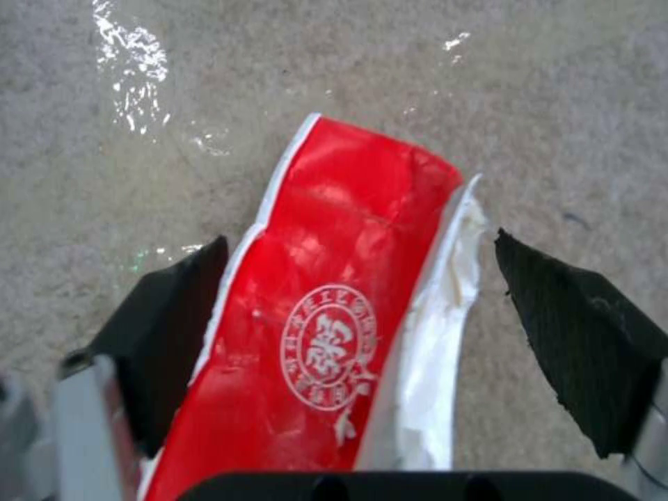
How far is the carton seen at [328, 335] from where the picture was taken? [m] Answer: 0.14
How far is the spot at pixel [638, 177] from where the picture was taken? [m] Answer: 0.19
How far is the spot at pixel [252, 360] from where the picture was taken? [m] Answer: 0.13
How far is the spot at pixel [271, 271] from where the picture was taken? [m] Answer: 0.15
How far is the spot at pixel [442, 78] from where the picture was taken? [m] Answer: 0.22
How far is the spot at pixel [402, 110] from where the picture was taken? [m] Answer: 0.21
